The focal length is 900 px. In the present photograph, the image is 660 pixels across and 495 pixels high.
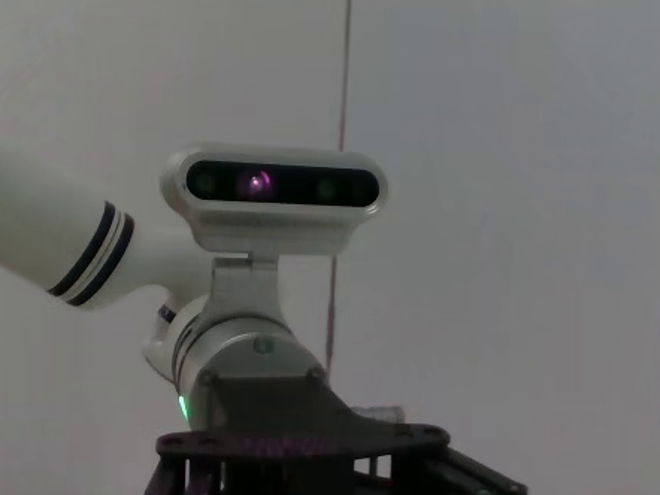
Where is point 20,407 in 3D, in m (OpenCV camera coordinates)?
(-0.236, 0.123, 0.700)

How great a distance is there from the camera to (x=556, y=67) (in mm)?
725

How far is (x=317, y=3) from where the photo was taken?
701 mm

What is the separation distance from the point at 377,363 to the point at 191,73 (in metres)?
0.270

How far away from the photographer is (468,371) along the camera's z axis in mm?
739

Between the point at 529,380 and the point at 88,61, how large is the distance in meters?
0.430

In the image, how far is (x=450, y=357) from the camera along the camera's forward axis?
2.416ft

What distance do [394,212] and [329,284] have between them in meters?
0.078

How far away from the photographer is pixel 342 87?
2.339 ft

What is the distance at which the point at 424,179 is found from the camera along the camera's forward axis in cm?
72.5

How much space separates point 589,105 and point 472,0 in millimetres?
126

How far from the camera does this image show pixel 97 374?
2.306 ft

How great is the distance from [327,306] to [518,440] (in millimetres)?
197

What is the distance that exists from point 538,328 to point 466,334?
6.1 cm

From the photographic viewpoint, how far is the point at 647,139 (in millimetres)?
737

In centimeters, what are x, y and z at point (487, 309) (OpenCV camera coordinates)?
(13.0, 5.1, 73.7)

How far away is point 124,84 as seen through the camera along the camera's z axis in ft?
2.283

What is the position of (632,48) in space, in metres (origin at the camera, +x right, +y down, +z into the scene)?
(0.243, -0.160, 0.728)
